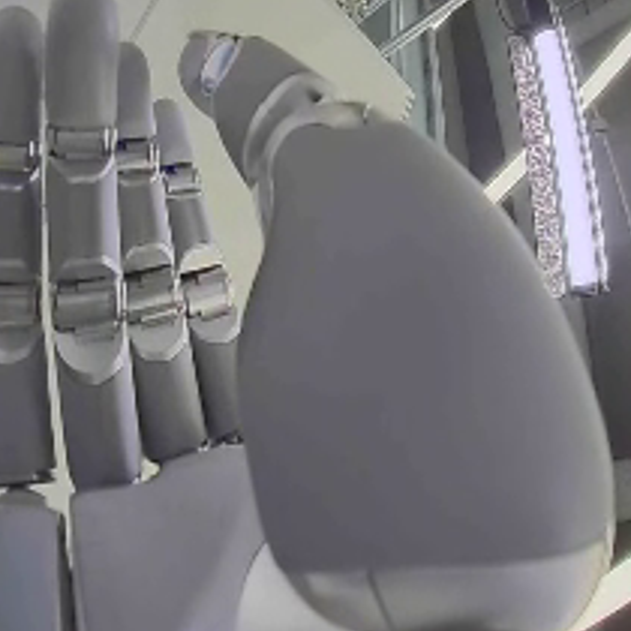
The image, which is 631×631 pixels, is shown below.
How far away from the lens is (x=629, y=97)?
1.843m

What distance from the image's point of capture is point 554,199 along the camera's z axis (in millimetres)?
557

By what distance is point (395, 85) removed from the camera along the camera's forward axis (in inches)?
60.83

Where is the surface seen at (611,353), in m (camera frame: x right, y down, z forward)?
(1.782, 0.265, 2.134)

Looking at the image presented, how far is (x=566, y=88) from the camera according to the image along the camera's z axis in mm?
530

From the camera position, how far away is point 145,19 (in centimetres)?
102.5

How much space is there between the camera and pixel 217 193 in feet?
3.773

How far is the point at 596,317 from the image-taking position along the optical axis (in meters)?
2.265

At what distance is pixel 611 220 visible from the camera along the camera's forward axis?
2079 millimetres

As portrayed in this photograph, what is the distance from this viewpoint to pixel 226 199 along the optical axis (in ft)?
3.868

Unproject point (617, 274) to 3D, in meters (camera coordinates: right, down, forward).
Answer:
(1.829, -0.104, 2.099)

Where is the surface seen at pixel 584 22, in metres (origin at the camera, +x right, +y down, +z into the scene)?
(2.051, -1.592, 2.286)
